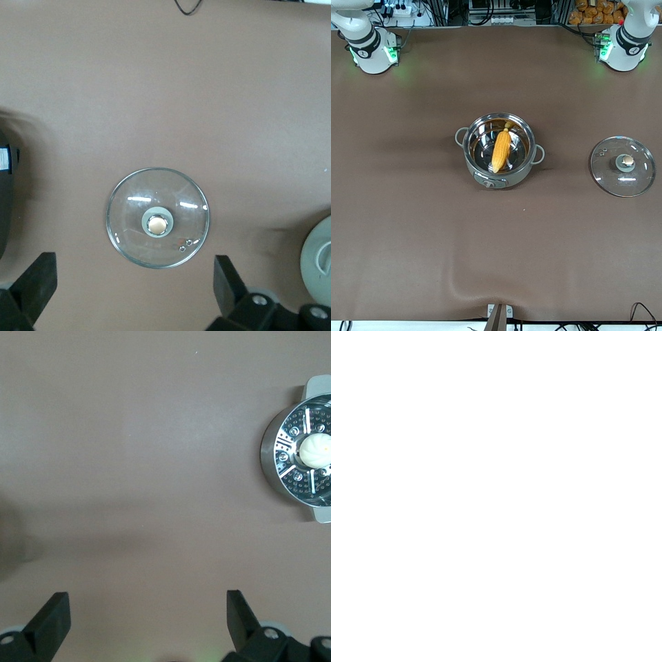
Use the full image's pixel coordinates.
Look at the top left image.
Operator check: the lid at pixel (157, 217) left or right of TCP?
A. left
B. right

B.

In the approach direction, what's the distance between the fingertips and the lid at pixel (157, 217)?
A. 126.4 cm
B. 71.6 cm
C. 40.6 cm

C.

